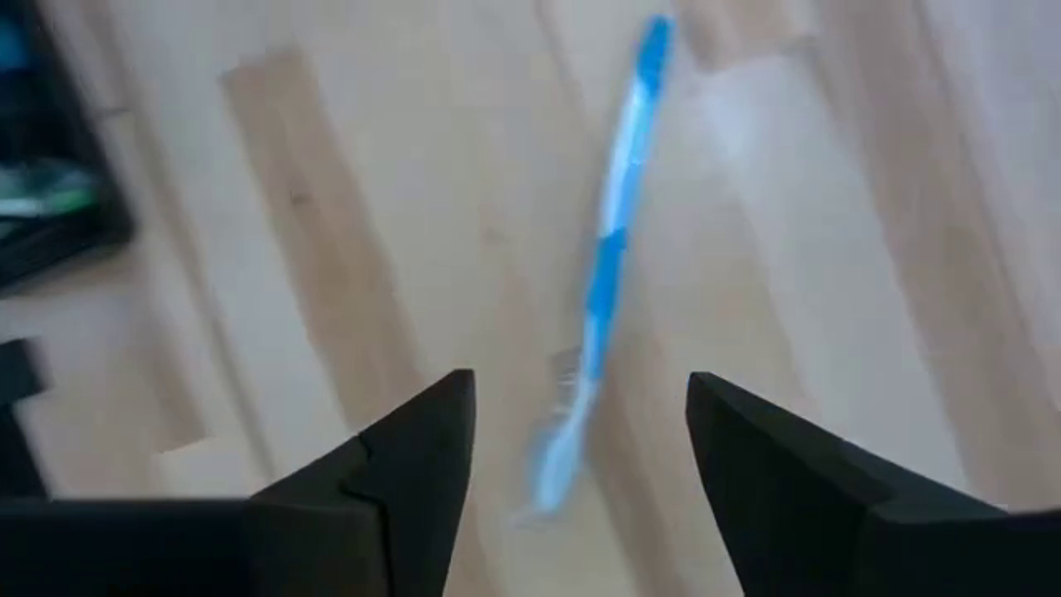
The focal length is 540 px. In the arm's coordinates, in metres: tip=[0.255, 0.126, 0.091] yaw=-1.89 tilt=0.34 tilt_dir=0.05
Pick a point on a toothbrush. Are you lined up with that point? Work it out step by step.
Toothbrush: at (605, 284)
Spot straight below the gripper: (591, 337)
Gap right in the image: about 0.005 m
Gap up in the image: about 0.021 m
Image right, in the arm's axes = (cos(yaw), sin(yaw)) = (cos(-1.89), sin(-1.89)) = (-0.314, -0.949)
Image up, in the arm's axes = (-sin(yaw), cos(yaw)) = (0.949, -0.314)
Move = gap right * image right + gap up * image up = 0.005 * (-0.314, -0.949) + 0.021 * (0.949, -0.314) = (0.018, -0.011) m
Goal = tip + move = (0.255, 0.126) + (0.018, -0.011) = (0.273, 0.115) m
Distance to move = sqrt(0.018^2 + (-0.011)^2) = 0.021 m
Lined up (within 0.02 m)? 0.021 >= 0.02, so no
